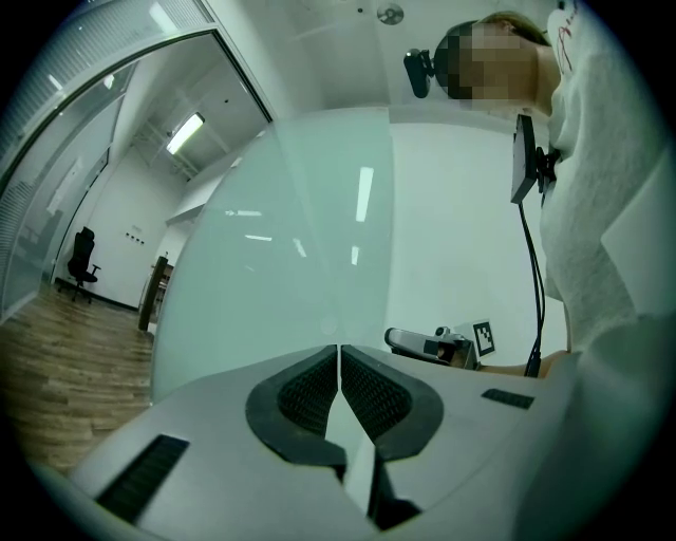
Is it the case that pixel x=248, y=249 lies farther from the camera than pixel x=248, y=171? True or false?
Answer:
false
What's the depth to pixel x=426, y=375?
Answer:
It's roughly 2.5 inches from the lens.
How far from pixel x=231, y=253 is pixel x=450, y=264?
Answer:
Approximately 31.6 inches.
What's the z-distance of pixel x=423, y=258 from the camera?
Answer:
Roughly 19.8 inches from the viewpoint.
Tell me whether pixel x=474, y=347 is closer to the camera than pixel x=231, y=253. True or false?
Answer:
true
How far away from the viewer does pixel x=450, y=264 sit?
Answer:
Approximately 18.6 inches.
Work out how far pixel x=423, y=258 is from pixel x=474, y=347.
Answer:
My estimate is 14.1 inches.
